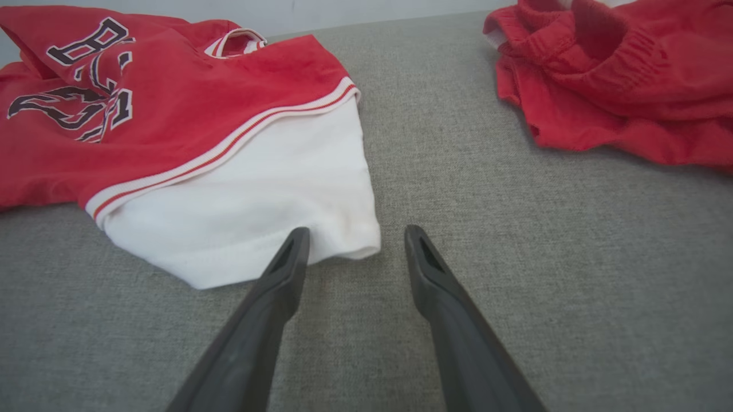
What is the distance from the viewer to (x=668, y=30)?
147 mm

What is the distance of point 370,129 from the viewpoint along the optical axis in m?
0.168

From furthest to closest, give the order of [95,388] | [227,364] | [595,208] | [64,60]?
[64,60] → [595,208] → [95,388] → [227,364]

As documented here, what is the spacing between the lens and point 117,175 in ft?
0.476

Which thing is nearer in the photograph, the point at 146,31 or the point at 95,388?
the point at 95,388

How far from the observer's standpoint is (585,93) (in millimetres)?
136

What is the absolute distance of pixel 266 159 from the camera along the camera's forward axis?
0.153m

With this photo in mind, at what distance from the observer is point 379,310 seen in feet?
0.357

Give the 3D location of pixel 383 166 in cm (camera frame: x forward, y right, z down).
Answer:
(15.0, 0.9, -3.3)

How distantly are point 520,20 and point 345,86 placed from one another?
122mm

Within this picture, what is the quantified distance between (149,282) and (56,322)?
4.3 cm

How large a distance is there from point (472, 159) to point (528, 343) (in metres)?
0.091

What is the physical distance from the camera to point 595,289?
4.06 inches

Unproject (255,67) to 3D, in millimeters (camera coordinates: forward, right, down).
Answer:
(189, -75, -110)

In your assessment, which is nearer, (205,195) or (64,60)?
(205,195)

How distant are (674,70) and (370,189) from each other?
14.3 centimetres

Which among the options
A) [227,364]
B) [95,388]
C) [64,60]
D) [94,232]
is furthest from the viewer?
[64,60]

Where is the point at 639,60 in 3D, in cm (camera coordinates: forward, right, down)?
(11.4, 11.8, -7.3)

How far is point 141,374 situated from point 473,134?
0.187 m

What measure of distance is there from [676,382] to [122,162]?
0.258 metres

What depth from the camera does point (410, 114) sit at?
172mm

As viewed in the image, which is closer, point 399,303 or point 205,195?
point 399,303

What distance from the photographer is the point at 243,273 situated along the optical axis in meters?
0.119
